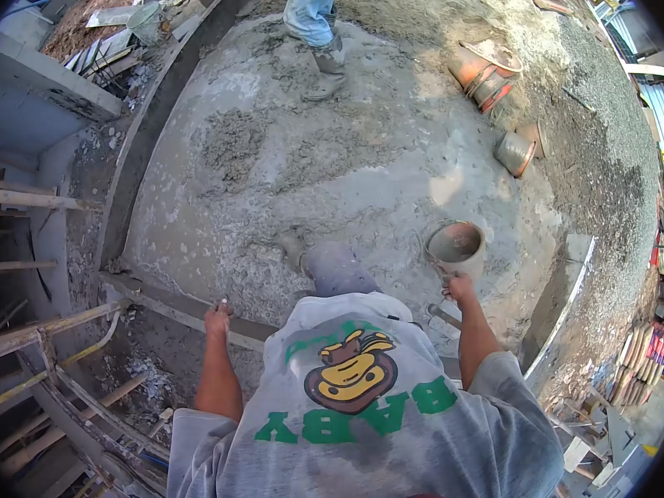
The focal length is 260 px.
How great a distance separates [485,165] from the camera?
1.18 m

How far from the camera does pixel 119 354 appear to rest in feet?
3.88

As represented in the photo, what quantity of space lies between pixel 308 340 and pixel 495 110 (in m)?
1.56

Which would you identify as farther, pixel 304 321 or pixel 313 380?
pixel 304 321

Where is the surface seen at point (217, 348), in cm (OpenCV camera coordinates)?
(-22.6, 19.9, 44.4)

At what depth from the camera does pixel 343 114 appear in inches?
45.75

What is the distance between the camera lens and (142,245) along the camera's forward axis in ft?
3.45

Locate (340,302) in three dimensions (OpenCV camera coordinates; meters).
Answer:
(0.017, 0.109, 0.513)

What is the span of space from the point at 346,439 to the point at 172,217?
4.023 feet

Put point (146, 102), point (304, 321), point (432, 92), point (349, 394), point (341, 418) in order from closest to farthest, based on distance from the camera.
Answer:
point (341, 418)
point (349, 394)
point (304, 321)
point (146, 102)
point (432, 92)

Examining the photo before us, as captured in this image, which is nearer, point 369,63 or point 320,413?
point 320,413

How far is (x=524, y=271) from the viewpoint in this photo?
3.918ft

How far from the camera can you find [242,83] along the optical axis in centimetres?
101.8

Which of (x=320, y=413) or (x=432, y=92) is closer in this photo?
(x=320, y=413)

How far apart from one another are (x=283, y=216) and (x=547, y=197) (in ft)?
5.41

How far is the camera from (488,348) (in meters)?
0.38

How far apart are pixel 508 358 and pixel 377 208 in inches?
38.54

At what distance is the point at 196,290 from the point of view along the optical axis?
3.556 feet

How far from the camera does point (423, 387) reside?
0.21m

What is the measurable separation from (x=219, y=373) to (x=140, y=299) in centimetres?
81.0

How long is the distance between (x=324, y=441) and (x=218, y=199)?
3.618 feet

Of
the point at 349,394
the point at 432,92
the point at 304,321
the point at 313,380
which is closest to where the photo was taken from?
the point at 349,394

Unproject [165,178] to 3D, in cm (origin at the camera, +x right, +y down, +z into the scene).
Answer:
(-82.2, -34.9, 103.9)
